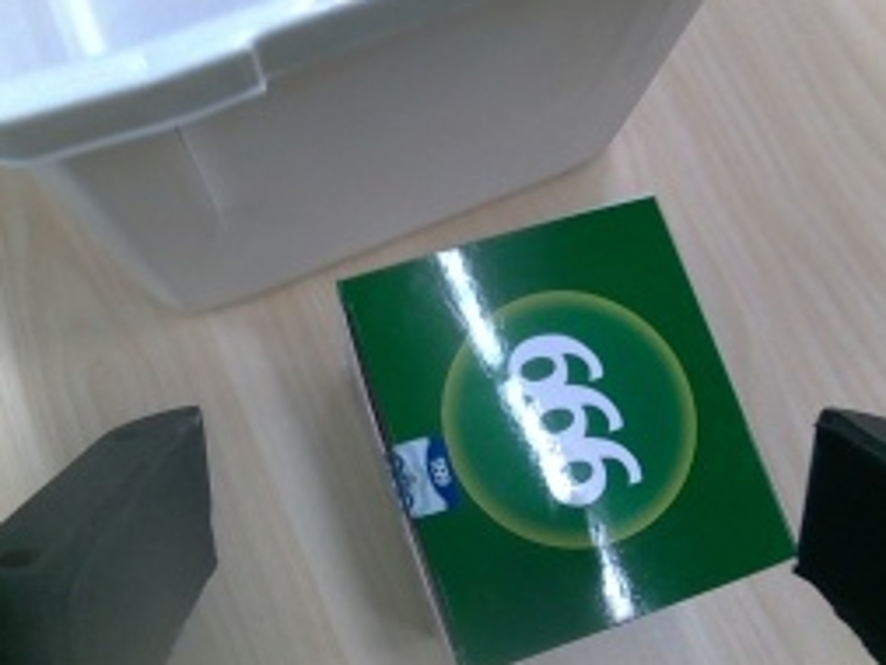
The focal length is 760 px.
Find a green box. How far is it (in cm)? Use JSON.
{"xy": [586, 498], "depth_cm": 15.4}
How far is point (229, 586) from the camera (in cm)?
21.6
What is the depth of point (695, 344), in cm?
16.2
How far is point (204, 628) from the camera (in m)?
0.21
